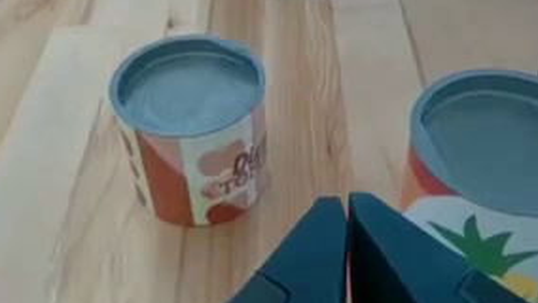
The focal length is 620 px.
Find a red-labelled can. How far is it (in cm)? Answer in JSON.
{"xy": [186, 91], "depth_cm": 25.8}
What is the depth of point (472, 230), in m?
0.179
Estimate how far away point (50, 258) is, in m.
0.257
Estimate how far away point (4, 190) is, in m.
0.285
